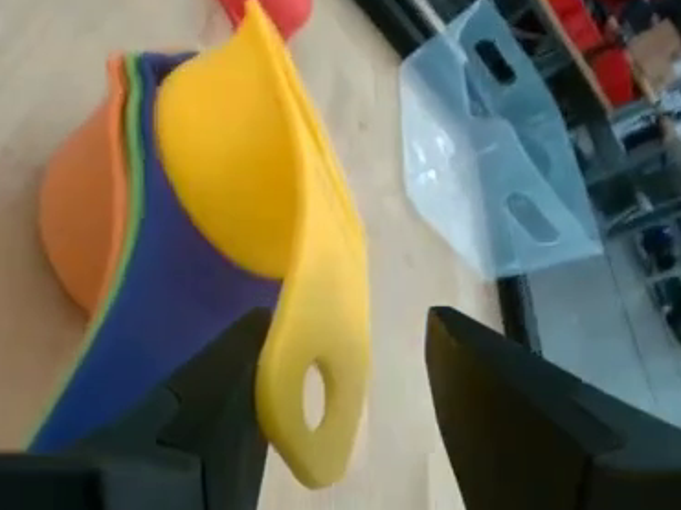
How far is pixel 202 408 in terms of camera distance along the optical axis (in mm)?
67

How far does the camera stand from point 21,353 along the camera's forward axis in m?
0.152

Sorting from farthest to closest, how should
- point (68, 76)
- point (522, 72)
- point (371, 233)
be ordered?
point (522, 72)
point (371, 233)
point (68, 76)

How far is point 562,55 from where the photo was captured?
10.191ft

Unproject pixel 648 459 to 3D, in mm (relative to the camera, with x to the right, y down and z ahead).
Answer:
(29, 19, 60)

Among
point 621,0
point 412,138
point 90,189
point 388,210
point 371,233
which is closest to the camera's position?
point 90,189

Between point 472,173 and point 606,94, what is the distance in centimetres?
321.1

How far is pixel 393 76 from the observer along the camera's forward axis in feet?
1.528

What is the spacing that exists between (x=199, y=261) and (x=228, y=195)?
0.017 meters

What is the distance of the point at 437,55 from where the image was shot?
45.0cm

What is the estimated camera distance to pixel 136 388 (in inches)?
4.50

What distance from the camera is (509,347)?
9.0 cm

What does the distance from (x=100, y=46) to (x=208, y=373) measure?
0.611 ft

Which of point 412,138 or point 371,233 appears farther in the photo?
point 412,138

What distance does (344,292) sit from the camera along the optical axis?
0.112 meters

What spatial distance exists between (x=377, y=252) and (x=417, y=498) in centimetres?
12.5

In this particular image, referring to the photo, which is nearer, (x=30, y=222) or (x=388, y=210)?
(x=30, y=222)

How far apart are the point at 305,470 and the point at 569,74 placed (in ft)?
11.498

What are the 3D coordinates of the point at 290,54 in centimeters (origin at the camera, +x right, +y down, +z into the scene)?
(-2.9, -11.8, 34.4)

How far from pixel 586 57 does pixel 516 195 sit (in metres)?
3.053

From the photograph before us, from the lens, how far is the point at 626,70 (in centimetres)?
310.6

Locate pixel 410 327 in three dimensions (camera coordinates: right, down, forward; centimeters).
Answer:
(3.7, 3.9, 33.0)
